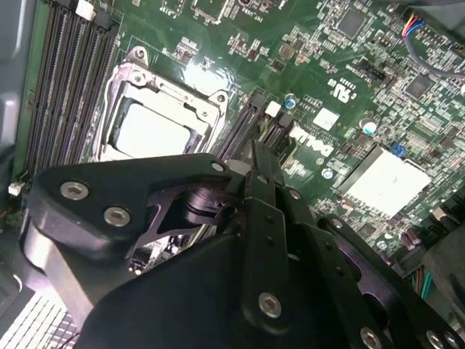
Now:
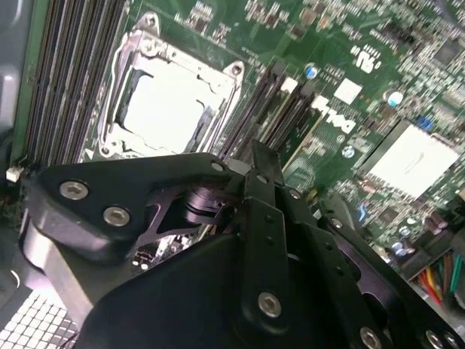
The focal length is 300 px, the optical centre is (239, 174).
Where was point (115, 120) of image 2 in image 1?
[109, 142]
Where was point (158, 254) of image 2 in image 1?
[151, 260]
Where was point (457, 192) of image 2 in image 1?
[430, 211]
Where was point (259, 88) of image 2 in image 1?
[242, 115]
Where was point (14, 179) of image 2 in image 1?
[16, 193]
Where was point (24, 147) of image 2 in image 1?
[25, 164]
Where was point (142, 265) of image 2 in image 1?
[136, 271]
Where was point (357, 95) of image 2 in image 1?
[335, 122]
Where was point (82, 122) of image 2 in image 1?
[78, 142]
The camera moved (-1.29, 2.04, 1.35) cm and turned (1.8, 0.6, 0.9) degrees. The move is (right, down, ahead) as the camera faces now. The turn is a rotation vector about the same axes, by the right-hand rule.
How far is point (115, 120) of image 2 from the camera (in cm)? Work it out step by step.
Match in image 1: (109, 142)
Lens distortion: small
Corrected for the turn = (109, 142) rotated by (-1.8, -0.6, -0.9) degrees = (105, 153)
Parallax in y = 153 − 120 = 33 px
Pixels from centre = 153 − 174 = -21 px
Depth = (focal length × move down − pixels from centre × move ahead) / parallax = (300 × 2.04 − (-21) × 1.35) / 33 = (612 − (-28.35)) / 33 = 640.35 / 33 = 19.4 cm
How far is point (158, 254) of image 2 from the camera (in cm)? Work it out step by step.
Match in image 1: (151, 260)
Lens distortion: small
Corrected for the turn = (151, 260) rotated by (-1.8, -0.6, -0.9) degrees = (148, 272)
Parallax in y = 272 − 254 = 18 px
Pixels from centre = 272 − 174 = 98 px
Depth = (focal length × move down − pixels from centre × move ahead) / parallax = (300 × 2.04 − 98 × 1.35) / 18 = (612 − 132.3) / 18 = 479.7 / 18 = 26.6 cm
